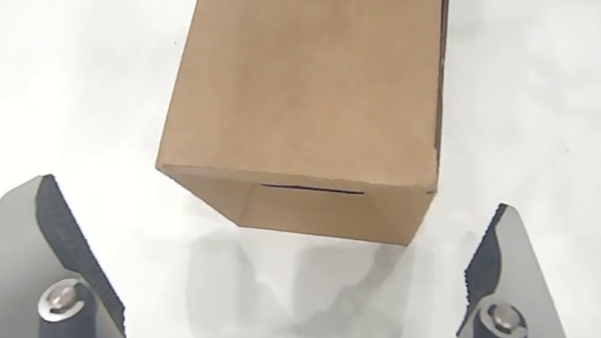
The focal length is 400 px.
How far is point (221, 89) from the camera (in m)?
0.120
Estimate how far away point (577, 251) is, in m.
0.163
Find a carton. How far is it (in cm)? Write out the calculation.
Position in the image: (305, 110)
Endpoints: (184, 47), (441, 77)
Size in pixels = √((441 - 184)² + (77 - 47)²) = 259 px
Physical size ≈ 7.9 cm
Distance from the camera = focal length · physical size / size in pixels = 400 · 7.9 / 259 = 12.2 cm
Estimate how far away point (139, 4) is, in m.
0.249
